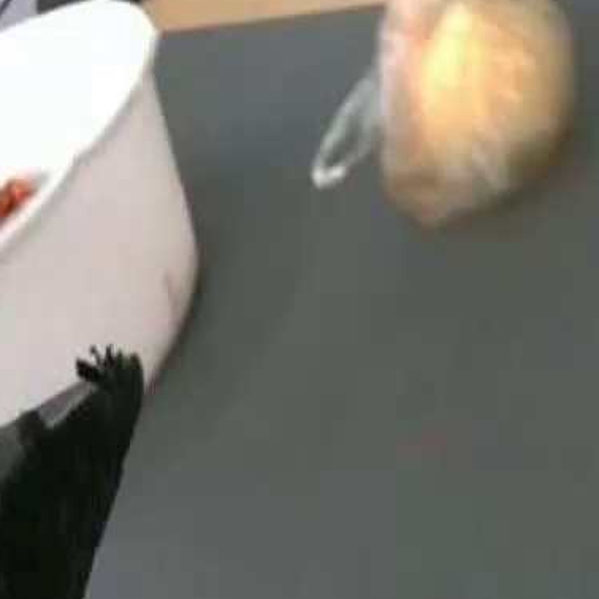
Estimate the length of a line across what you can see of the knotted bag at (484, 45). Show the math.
Real size ≈ 8.9 cm
Edge pixels: (387, 3), (574, 85)
Size in pixels = √((574 - 387)² + (85 - 3)²) = 204 px
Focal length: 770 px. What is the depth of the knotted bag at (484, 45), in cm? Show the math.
Depth = focal length · real size / size in pixels = 770 · 8.9 / 204 = 33.6 cm
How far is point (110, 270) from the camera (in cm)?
32.8
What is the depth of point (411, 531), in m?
0.273
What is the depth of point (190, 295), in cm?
38.7
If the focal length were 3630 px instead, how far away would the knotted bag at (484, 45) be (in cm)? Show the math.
Depth = focal length · real size / size in pixels = 3630 · 8.9 / 204 = 158.4 cm
